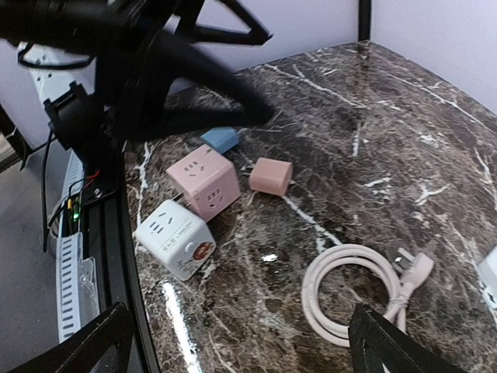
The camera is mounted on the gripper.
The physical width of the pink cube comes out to 6 cm.
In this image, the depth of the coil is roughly 23 cm.
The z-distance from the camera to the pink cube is 28 cm.
